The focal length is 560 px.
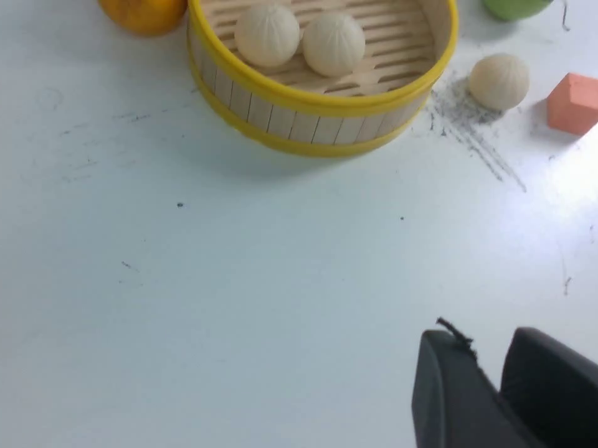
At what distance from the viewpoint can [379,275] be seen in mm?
428

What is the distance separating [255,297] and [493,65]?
0.287 m

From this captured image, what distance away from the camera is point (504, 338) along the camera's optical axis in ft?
1.392

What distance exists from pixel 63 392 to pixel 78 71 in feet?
0.856

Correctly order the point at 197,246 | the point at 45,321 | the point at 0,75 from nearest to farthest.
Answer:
the point at 45,321, the point at 197,246, the point at 0,75

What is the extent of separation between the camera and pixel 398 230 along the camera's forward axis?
1.472 ft

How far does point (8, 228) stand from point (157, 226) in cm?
10.4

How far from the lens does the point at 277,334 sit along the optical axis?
1.290ft

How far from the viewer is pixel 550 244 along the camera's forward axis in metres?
0.469

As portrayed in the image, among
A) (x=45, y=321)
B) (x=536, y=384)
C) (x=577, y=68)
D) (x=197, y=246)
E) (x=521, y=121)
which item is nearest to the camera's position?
(x=536, y=384)

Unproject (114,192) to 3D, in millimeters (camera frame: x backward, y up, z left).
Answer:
(-419, 24, 139)

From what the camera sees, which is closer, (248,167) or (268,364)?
(268,364)

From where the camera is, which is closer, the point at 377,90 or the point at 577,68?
the point at 377,90

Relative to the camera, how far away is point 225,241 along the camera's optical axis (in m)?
0.418

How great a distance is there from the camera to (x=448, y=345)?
0.348 ft

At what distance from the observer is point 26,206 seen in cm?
40.1

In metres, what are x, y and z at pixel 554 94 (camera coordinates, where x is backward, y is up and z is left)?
(-0.523, 0.116, -0.228)

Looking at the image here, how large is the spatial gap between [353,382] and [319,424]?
3.7 centimetres

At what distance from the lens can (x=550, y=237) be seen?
0.472 m

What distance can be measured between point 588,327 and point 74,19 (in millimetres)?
489

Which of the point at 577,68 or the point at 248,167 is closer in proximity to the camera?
the point at 248,167

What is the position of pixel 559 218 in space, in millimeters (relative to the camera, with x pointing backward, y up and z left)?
(-482, 5, -214)

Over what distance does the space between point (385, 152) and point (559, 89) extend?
6.80 inches
